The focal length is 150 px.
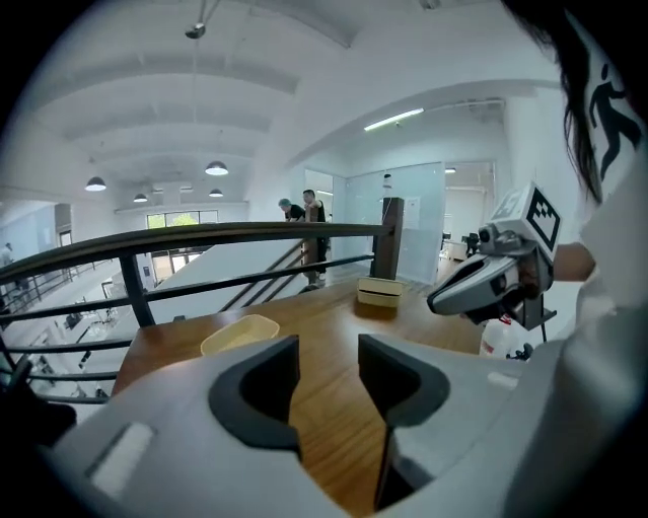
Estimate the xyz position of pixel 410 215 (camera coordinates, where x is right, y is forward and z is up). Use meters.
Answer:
(1.851, 2.958, 0.940)

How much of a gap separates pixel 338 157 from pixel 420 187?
2377mm

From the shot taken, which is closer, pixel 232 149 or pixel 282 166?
pixel 282 166

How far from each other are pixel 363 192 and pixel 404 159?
131.0 centimetres

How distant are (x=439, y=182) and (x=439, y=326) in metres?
3.17

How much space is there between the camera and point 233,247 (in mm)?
1926

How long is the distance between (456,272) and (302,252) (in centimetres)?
250.7

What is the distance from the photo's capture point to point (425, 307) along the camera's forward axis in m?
0.52

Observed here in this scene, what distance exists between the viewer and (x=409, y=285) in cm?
276.9

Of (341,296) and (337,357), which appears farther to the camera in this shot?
(341,296)

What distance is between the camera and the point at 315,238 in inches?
100.88

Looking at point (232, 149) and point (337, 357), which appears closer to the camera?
point (337, 357)

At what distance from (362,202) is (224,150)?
15.162ft

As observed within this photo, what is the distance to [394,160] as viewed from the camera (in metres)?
2.92

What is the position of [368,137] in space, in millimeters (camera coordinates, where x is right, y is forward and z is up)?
(1118, 3170, 3085)

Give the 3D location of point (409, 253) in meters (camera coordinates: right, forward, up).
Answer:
(1.875, 3.103, 0.111)

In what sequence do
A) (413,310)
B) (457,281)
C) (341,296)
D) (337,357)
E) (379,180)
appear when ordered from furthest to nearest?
(379,180) → (341,296) → (413,310) → (337,357) → (457,281)

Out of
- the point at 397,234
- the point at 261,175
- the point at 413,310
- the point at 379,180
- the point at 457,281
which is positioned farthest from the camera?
the point at 261,175

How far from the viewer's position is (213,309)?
1741 millimetres

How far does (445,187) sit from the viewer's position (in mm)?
2284

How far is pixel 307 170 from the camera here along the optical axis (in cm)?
364.5

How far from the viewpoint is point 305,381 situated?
260 millimetres

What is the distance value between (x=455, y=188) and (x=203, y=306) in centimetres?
626.3
